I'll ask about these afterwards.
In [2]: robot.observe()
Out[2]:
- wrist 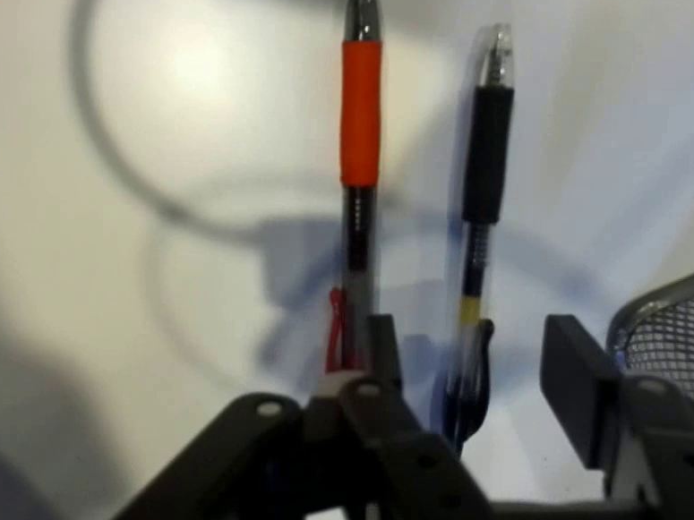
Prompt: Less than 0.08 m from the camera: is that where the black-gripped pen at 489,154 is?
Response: No.

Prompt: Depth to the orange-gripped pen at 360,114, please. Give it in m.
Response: 0.176 m.

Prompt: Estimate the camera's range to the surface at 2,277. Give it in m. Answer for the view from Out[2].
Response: 0.199 m.

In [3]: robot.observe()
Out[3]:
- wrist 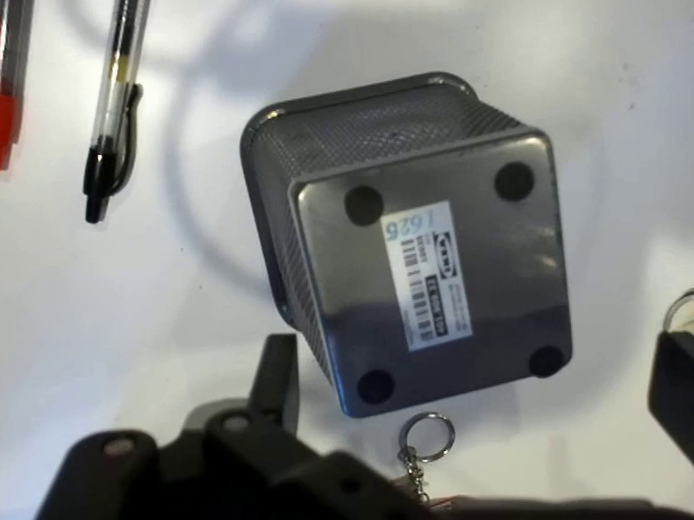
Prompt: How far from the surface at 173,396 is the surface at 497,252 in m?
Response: 0.175 m.

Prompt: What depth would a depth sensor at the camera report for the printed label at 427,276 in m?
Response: 0.170 m.

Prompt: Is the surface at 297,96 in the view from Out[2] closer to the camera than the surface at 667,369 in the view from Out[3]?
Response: No.

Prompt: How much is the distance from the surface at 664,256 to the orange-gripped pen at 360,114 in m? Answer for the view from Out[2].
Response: 0.110 m.

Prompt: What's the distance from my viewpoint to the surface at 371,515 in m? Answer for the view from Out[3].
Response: 0.084 m.

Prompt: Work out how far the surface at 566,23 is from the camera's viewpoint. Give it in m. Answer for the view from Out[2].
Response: 0.183 m.

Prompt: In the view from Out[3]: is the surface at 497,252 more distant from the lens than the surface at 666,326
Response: No.

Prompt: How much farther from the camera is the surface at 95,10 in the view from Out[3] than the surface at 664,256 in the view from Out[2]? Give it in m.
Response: 0.033 m.

